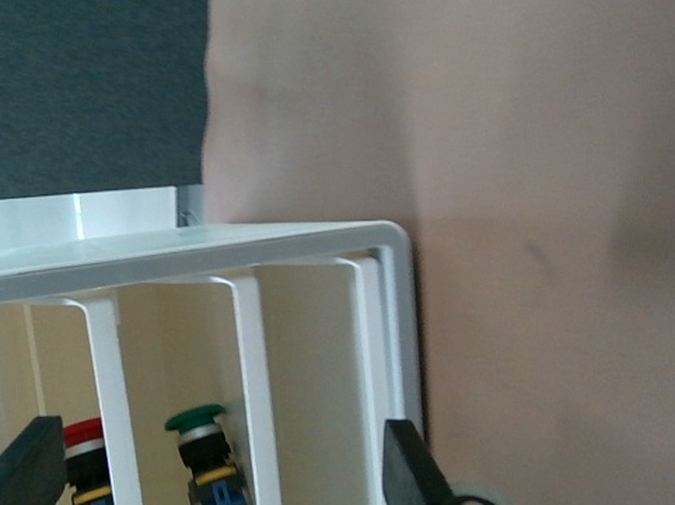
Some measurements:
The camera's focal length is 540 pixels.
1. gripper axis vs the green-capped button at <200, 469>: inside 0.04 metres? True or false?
False.
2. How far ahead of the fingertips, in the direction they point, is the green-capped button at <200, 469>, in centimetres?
Approximately 14.7 centimetres.
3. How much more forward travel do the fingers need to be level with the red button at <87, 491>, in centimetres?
Approximately 12.8 centimetres.
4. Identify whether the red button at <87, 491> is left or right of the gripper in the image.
Left.
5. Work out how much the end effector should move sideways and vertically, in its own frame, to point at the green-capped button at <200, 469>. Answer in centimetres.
Left 2.3 centimetres, down 8.4 centimetres.
